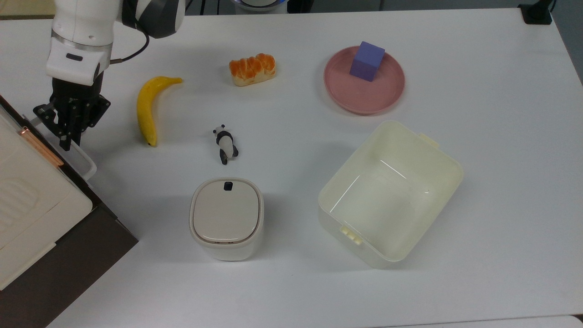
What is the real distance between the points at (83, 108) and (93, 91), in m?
0.06
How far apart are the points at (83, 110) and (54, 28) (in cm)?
15.6
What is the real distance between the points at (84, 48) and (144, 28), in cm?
11.2
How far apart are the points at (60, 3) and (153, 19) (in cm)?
13.6
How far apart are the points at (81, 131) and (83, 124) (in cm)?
1.6
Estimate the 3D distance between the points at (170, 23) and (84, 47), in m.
0.14
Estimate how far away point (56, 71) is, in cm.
57.8
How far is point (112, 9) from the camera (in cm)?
59.6
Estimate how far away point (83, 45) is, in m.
0.60
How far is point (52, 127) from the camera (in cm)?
68.1
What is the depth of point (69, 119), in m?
0.69
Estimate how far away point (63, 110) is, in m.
0.68
